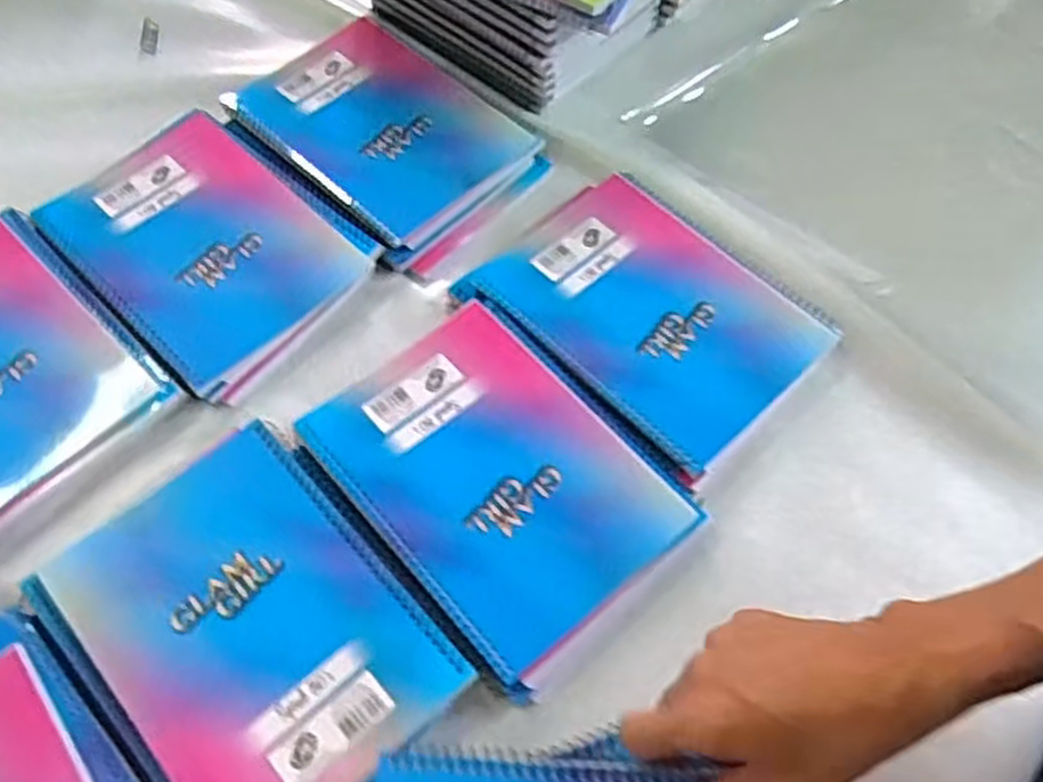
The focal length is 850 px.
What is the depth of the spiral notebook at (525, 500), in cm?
50.5
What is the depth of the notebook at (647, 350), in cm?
57.3
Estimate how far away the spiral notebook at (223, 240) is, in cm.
59.3
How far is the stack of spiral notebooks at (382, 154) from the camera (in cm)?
65.0
